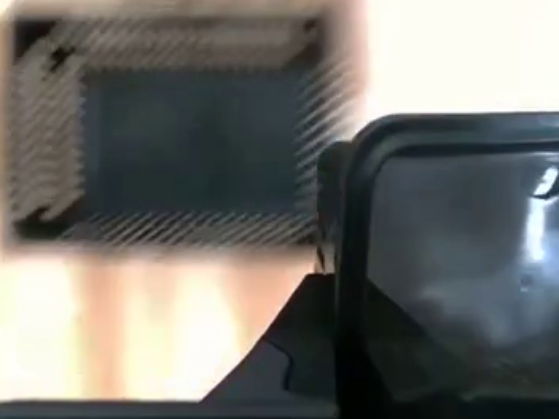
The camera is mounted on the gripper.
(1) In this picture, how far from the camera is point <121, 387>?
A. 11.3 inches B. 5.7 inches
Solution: A. 11.3 inches
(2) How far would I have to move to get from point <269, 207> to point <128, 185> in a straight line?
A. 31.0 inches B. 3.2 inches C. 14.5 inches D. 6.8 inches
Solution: B. 3.2 inches
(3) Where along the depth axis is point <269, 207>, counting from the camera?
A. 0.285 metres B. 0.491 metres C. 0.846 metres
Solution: A. 0.285 metres
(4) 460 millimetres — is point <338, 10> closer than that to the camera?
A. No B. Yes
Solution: B. Yes
